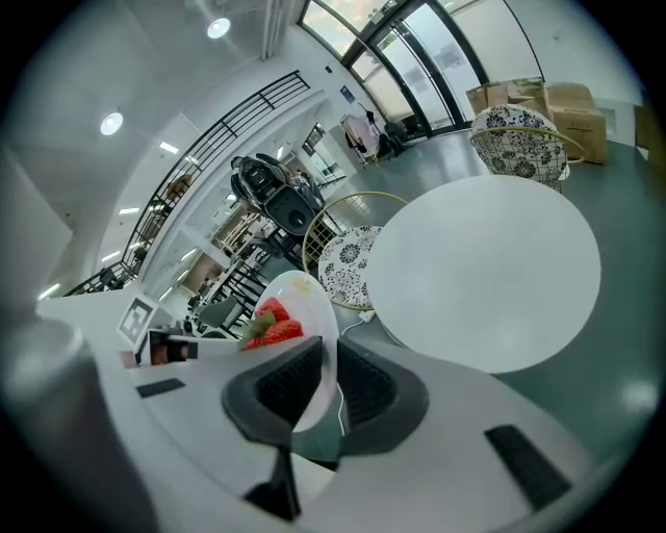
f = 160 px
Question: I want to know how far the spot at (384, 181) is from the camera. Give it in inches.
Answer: 111.8 inches

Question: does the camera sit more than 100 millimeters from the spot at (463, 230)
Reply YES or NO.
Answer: YES

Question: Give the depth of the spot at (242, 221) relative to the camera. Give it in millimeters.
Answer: 3939 millimeters

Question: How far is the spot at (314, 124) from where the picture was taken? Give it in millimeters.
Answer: 3893 millimeters

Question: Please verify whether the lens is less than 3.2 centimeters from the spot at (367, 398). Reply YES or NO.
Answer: NO

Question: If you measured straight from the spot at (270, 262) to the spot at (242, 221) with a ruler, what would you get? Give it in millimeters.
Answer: 1543 millimeters

